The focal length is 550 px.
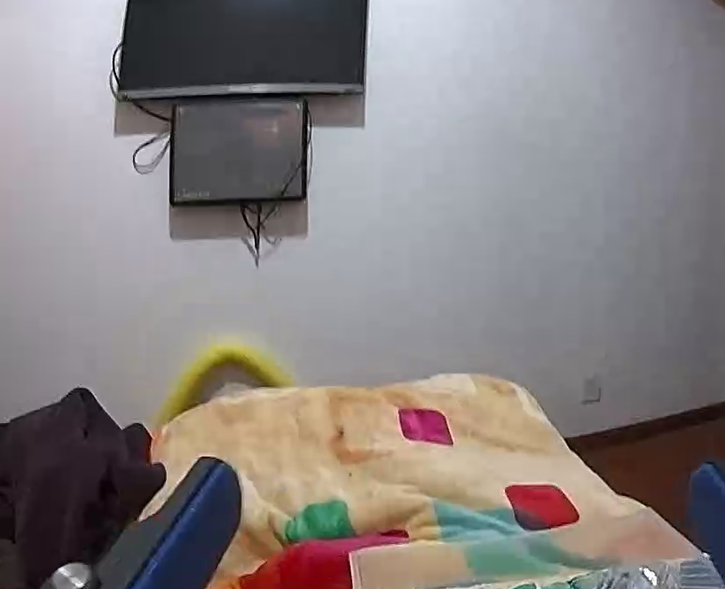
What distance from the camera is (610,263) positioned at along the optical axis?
1.831m

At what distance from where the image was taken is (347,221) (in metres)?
1.627

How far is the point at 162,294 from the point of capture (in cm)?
154.9

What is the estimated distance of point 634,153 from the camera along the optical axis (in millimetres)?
1786

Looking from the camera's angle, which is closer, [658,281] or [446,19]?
[446,19]

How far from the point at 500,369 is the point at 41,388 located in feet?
5.028

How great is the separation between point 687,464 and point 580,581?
5.932 feet

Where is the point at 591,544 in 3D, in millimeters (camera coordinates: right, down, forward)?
(183, 209, 390)

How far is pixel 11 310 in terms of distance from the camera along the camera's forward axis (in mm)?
1444

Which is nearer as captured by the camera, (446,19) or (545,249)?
(446,19)

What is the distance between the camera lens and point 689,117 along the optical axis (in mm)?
1812

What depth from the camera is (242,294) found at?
1.597m

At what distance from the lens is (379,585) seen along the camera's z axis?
0.380m

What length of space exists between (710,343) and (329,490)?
1999 millimetres

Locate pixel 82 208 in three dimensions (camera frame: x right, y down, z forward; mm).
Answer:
(-845, -254, 1460)

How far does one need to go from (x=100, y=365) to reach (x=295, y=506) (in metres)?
1.090

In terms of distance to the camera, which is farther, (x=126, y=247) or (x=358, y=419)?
(x=126, y=247)
